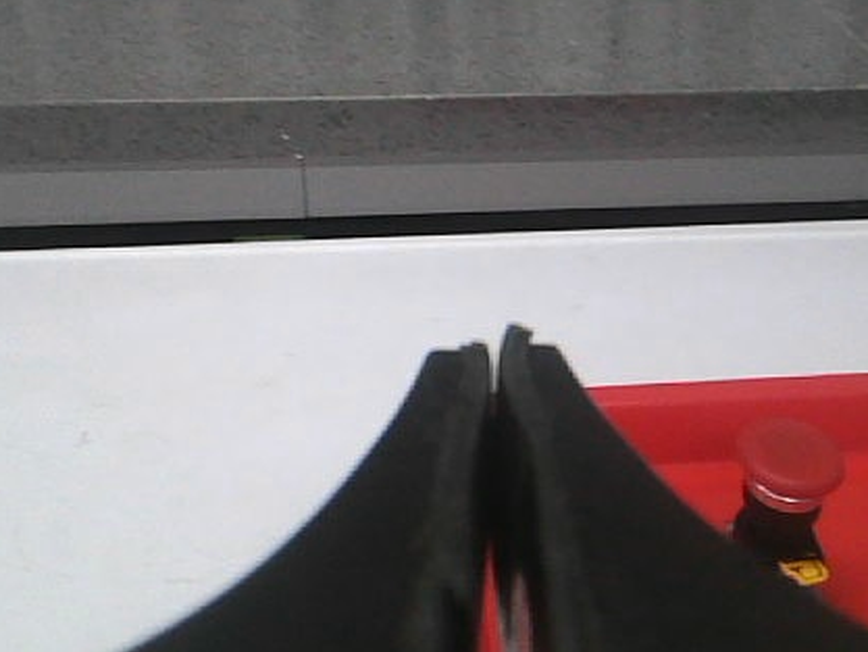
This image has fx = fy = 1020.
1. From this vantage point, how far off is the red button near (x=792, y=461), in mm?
370 mm
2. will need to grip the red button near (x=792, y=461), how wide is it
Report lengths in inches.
1.4 in
